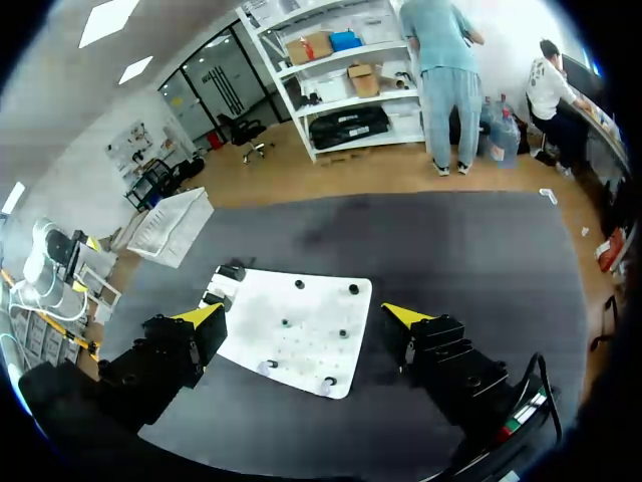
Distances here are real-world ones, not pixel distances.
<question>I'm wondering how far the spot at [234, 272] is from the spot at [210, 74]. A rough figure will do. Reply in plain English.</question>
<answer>442 cm or so.</answer>
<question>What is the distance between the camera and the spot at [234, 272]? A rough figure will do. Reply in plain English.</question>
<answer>About 35 cm.</answer>
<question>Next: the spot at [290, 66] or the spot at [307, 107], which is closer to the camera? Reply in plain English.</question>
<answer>The spot at [290, 66].</answer>
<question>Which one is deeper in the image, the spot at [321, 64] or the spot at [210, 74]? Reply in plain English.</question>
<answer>The spot at [210, 74] is further.</answer>
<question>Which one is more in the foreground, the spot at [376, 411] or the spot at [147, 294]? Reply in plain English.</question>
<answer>It's the spot at [376, 411].</answer>
